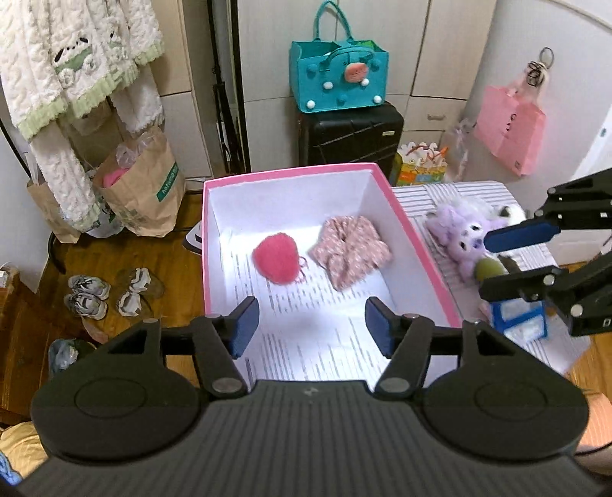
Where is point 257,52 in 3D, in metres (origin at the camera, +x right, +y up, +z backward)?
(-0.169, 0.602, -0.788)

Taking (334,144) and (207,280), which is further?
(334,144)

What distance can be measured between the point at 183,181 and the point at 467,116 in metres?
1.339

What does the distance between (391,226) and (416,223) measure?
0.443ft

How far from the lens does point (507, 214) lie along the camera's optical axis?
371mm

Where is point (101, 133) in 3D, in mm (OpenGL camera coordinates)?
(-863, 427, -900)

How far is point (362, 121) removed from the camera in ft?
2.839

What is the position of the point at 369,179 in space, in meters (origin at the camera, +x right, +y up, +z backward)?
(0.076, 0.072, -0.350)

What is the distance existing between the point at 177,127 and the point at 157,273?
61.8 centimetres

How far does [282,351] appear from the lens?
0.296 meters

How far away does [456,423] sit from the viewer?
4.2 cm

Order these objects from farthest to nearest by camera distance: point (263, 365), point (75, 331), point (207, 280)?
point (75, 331) > point (263, 365) > point (207, 280)

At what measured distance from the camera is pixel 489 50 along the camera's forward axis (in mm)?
868

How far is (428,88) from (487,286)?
1.179 meters

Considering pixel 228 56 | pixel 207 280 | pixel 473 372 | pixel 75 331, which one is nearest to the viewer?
pixel 473 372

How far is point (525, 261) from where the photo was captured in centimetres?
39.3

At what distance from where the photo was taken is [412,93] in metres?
1.046

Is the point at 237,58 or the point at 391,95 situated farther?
the point at 391,95

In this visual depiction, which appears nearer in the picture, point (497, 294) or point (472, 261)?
point (497, 294)

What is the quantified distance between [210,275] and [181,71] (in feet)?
3.204

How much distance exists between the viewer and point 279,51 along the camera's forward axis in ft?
2.620

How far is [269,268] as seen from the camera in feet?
1.083

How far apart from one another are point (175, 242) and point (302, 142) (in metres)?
0.701
